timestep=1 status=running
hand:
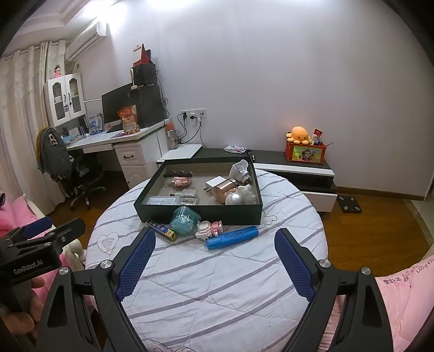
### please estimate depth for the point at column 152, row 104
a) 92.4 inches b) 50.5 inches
b)

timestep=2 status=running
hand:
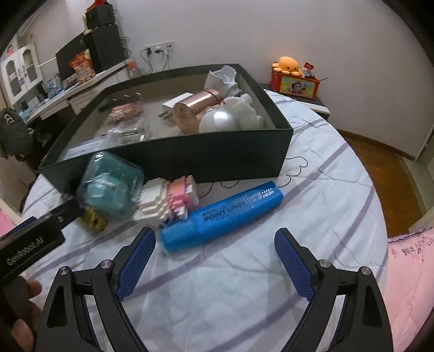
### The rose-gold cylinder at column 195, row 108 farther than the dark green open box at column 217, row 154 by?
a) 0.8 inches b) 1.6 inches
b)

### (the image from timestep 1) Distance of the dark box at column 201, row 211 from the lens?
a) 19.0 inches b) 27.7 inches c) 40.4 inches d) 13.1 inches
d)

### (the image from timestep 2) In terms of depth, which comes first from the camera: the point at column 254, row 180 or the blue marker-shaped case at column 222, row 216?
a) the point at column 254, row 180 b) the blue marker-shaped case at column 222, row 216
b)

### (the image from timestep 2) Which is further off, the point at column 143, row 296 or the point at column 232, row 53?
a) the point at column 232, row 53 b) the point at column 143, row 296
a)

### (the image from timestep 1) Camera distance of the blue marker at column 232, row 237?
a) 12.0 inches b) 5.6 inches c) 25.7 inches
a)

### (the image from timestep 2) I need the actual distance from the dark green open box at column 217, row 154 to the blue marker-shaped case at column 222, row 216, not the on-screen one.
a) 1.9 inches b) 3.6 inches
a)

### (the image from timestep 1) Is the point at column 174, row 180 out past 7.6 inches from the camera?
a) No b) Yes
b)

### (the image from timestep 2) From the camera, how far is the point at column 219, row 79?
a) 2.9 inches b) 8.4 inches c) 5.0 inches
b)

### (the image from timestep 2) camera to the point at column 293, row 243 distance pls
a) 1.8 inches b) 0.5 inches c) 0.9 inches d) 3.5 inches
d)

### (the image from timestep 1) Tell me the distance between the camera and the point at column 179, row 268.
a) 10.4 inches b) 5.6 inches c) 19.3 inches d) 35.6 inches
a)

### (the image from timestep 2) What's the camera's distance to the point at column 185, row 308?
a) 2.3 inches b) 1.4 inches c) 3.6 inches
c)

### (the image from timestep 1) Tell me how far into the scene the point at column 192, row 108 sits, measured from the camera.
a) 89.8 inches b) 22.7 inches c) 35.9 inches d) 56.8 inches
d)

